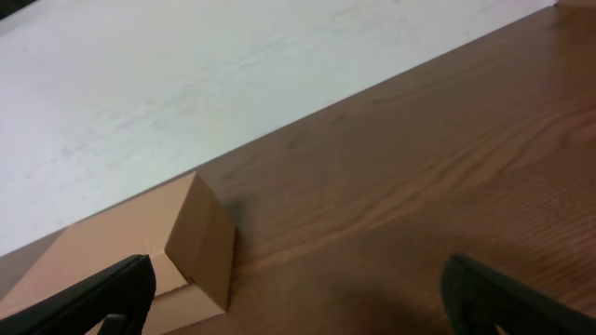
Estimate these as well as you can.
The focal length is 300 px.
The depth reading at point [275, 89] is 58.5 cm.
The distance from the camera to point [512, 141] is 33.2 cm.
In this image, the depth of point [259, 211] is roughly 42.8 cm.
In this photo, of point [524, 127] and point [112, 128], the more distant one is point [112, 128].
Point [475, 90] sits 44.5 cm from the camera.
